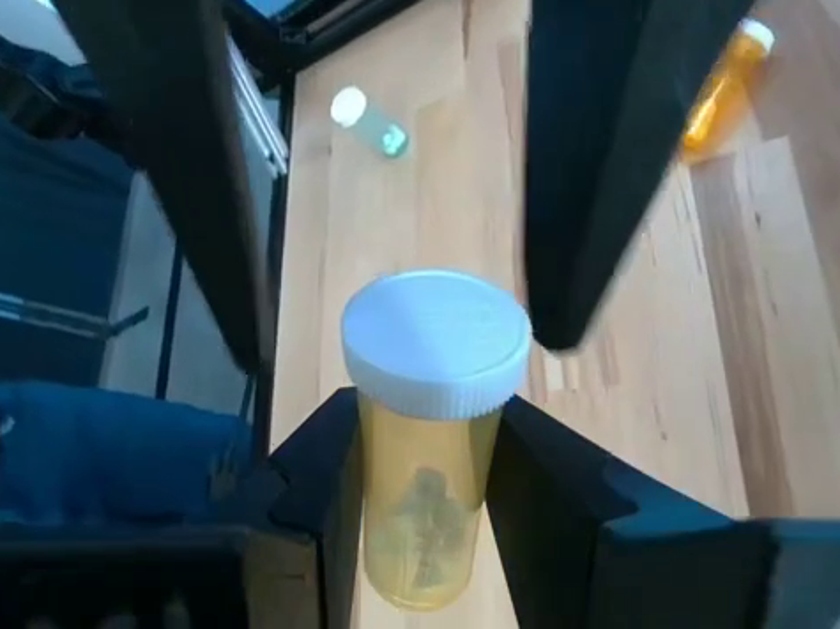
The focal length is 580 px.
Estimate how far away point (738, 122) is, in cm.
29.3
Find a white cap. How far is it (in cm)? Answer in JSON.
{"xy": [435, 327], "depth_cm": 8.3}
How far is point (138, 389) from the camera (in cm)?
208.1
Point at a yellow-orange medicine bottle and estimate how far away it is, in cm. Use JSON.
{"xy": [722, 98], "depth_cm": 29.7}
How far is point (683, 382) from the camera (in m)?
0.28
